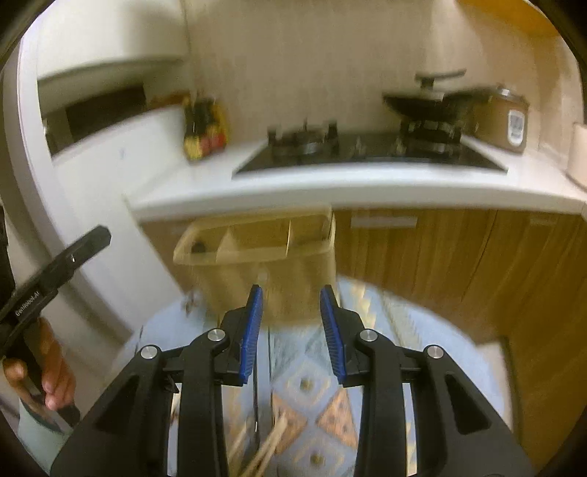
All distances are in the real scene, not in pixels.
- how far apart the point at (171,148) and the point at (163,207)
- 35.8 centimeters
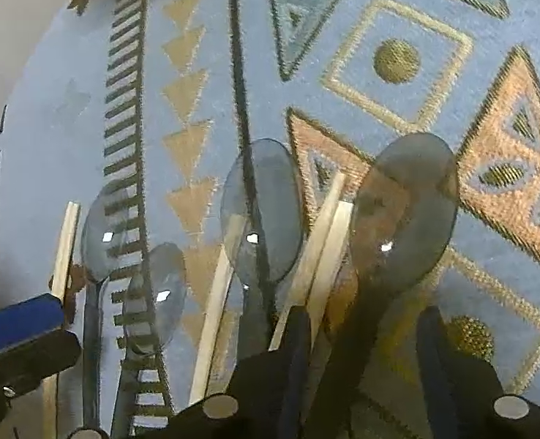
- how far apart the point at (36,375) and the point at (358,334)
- 14.0 centimeters
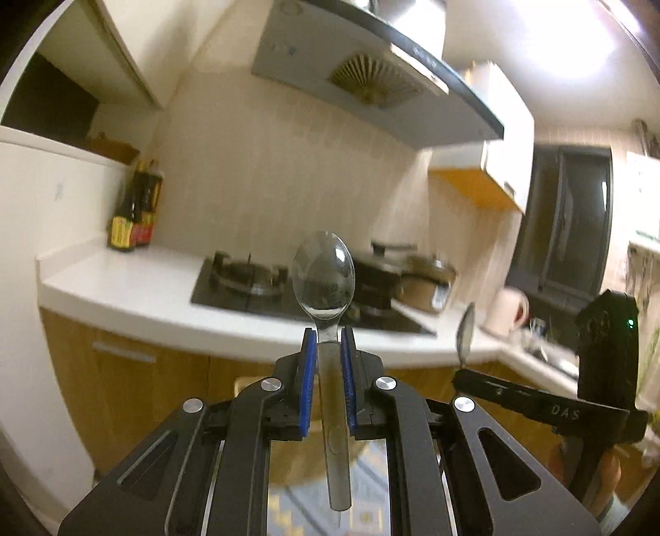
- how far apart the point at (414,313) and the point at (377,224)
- 44.6 centimeters
